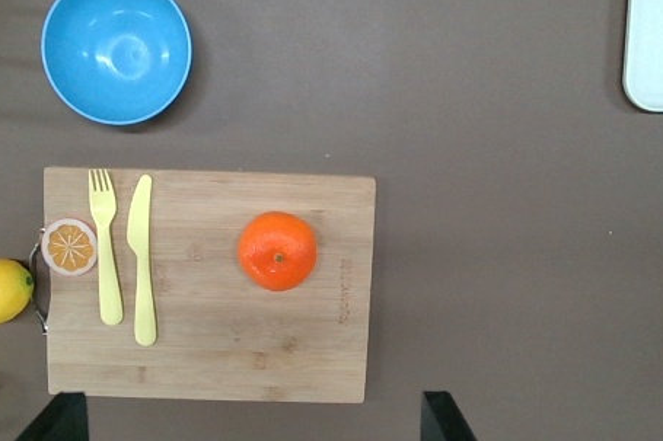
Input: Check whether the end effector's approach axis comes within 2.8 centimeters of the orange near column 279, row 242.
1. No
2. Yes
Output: 2. Yes
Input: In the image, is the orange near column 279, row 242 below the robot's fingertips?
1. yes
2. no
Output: 2. no
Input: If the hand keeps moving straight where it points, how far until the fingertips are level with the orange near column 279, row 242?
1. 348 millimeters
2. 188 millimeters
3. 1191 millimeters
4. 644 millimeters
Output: 1. 348 millimeters
